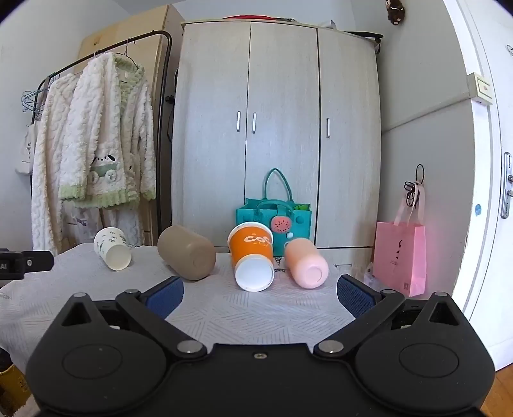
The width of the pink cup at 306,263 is 56 mm.
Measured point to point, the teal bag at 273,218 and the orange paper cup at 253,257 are 567 mm apart.
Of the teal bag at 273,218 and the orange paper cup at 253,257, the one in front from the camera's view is the orange paper cup.
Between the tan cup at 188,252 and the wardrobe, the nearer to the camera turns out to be the tan cup.
